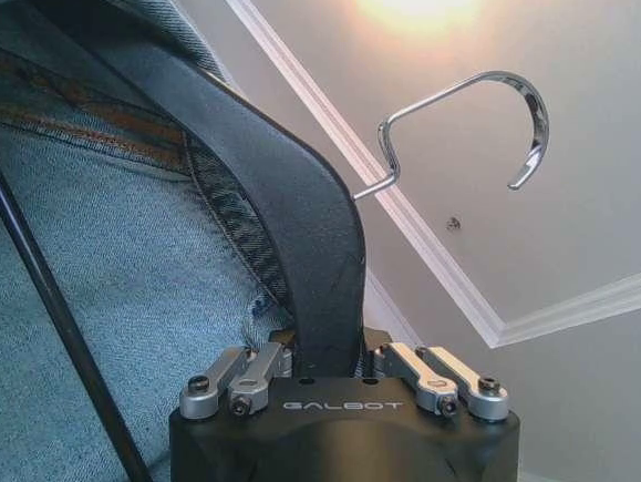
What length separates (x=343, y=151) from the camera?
291.1cm

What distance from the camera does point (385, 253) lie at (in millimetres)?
3138

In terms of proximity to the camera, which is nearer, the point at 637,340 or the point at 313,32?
the point at 637,340

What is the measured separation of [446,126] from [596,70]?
75.8 centimetres

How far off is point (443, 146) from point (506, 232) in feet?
1.74

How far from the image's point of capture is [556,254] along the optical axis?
77.10 inches

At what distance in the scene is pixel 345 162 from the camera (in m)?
2.94

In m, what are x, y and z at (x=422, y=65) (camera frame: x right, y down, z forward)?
(0.484, -0.834, 2.057)

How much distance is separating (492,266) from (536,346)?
1.511 ft

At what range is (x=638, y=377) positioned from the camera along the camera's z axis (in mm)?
1743

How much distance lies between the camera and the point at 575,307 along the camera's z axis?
77.42 inches

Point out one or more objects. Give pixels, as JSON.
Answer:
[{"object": "black clothes hanger", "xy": [289, 237]}, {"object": "silver hook", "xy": [538, 119]}]

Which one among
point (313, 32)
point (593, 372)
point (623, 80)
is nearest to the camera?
point (623, 80)

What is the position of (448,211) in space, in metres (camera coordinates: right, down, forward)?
(0.725, -0.170, 2.463)

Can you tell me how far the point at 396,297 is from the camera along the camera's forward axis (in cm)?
340.1

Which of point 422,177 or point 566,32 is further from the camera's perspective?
point 422,177

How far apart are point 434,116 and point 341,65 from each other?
782 millimetres

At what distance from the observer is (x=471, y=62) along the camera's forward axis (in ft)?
5.95
